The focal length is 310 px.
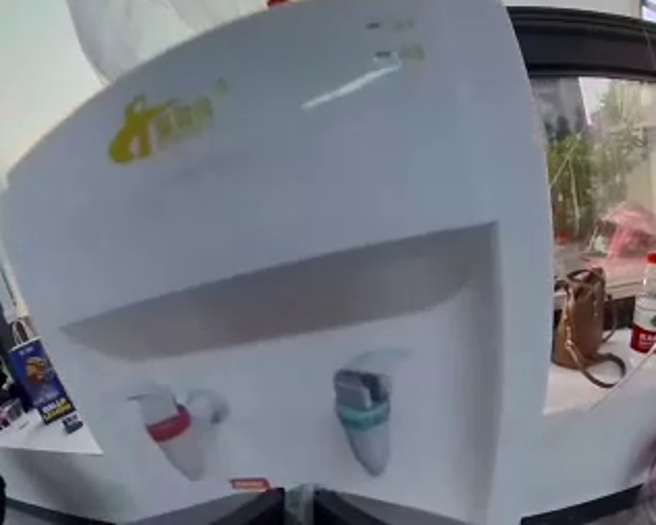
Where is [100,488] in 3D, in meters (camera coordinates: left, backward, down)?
(0.583, -0.537, 0.545)

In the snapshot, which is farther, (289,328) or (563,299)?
(563,299)

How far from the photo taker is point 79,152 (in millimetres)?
127

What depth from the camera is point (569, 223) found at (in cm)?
102.4

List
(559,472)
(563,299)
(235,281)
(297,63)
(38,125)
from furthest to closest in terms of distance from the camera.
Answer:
1. (38,125)
2. (563,299)
3. (559,472)
4. (235,281)
5. (297,63)

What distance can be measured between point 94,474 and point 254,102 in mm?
890

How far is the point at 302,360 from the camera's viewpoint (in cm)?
15.6

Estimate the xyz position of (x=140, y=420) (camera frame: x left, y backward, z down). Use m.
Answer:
(0.121, -0.162, 0.096)

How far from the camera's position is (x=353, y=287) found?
5.40 inches

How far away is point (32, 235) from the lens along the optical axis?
5.52 inches

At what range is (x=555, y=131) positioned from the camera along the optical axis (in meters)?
0.968

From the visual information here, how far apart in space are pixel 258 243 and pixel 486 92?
4.13 inches

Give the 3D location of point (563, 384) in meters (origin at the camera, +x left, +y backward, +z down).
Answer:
(-0.445, -0.485, 0.201)

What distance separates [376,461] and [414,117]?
151 millimetres

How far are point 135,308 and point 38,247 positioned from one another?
75mm

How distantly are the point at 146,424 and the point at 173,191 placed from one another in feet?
0.403

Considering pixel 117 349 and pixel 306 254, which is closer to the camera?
pixel 306 254

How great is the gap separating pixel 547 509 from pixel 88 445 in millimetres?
1077

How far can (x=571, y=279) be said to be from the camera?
0.559 metres

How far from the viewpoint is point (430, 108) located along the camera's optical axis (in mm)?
113

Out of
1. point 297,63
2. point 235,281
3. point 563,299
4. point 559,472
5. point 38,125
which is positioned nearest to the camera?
point 297,63

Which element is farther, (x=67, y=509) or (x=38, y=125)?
(x=38, y=125)

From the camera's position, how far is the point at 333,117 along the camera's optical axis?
0.116m
